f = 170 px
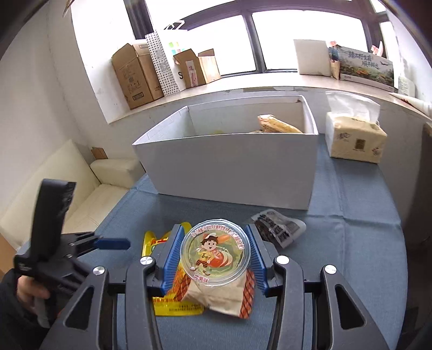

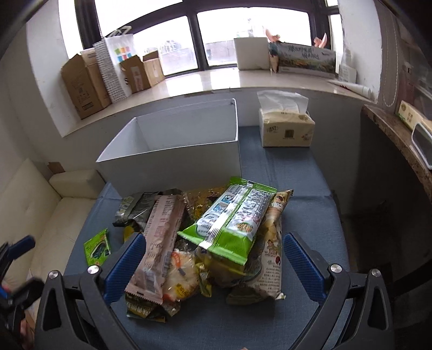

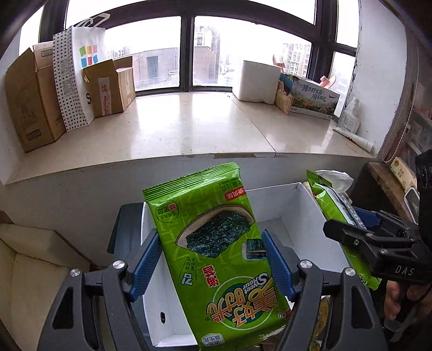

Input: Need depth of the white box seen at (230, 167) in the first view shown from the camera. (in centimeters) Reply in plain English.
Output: Relative to the camera, the white box seen at (230, 167) in the first view shown sits at a depth of 21.5 cm.
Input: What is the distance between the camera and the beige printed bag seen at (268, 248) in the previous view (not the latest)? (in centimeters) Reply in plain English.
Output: The beige printed bag seen at (268, 248) in the previous view (not the latest) lies at roughly 18.9 cm from the camera.
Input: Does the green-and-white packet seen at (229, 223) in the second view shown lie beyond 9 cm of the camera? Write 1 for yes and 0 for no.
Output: 1
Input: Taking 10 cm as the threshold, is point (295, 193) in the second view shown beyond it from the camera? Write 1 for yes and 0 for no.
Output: 1
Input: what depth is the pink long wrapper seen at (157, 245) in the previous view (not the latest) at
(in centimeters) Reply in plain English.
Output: The pink long wrapper seen at (157, 245) in the previous view (not the latest) sits 20.6 cm from the camera.
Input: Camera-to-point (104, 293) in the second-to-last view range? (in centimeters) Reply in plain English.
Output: The scene depth at point (104, 293) in the second-to-last view is 5.4 cm.
